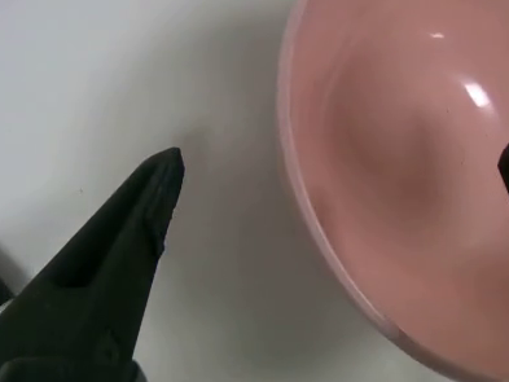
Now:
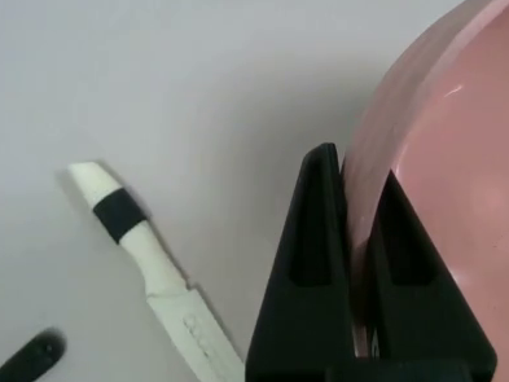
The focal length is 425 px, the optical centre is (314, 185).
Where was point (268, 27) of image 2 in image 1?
out of view
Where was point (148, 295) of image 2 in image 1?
out of view
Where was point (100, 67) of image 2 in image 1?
out of view
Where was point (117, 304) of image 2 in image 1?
out of view
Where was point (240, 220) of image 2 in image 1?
[205, 273]
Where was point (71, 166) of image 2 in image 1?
out of view
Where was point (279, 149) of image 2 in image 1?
[271, 127]
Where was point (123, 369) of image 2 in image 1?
out of view
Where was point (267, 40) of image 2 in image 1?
out of view
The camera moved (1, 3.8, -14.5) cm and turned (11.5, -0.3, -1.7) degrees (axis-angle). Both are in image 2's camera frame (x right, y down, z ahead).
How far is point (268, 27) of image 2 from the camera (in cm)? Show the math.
In image 1: out of view, so can't triangulate
Depth by eye ≈ 34.9 cm
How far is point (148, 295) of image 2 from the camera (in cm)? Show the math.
In image 1: out of view, so can't triangulate
Depth by eye ≈ 25.1 cm
